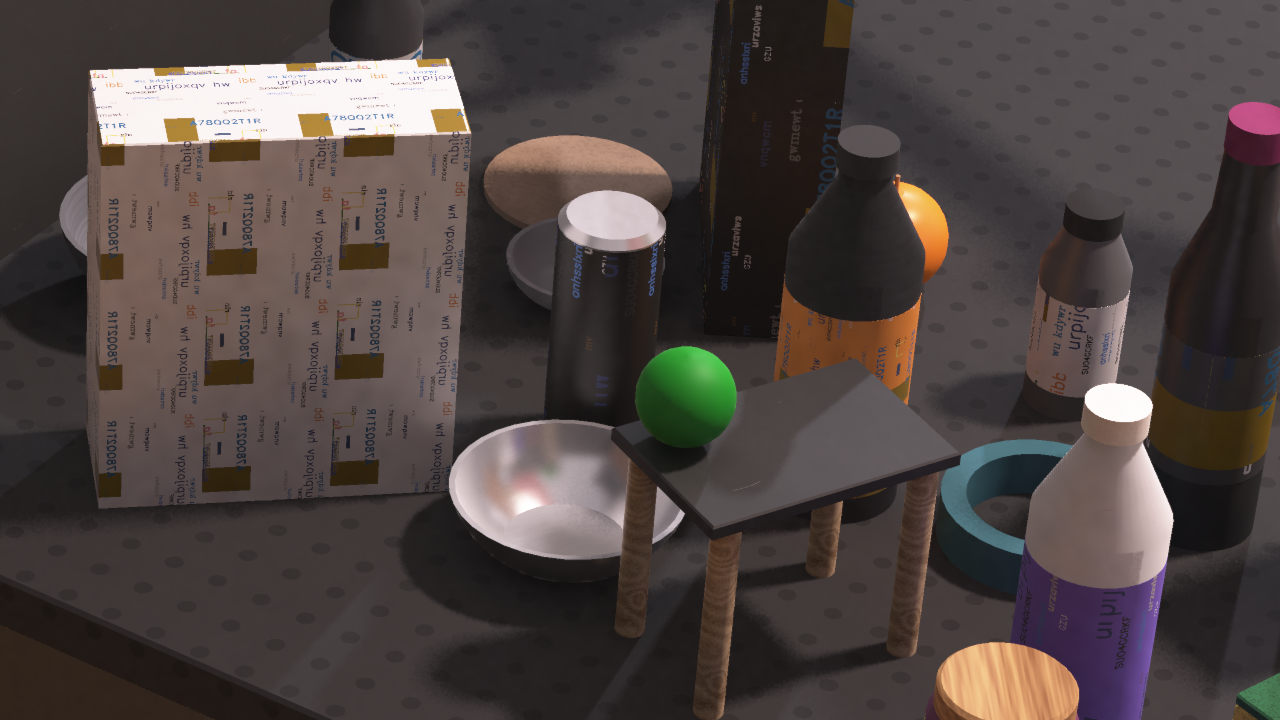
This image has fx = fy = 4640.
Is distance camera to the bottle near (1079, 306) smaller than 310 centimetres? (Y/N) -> Y
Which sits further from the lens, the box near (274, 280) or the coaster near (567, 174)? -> the coaster
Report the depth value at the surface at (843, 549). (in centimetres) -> approximately 227 centimetres
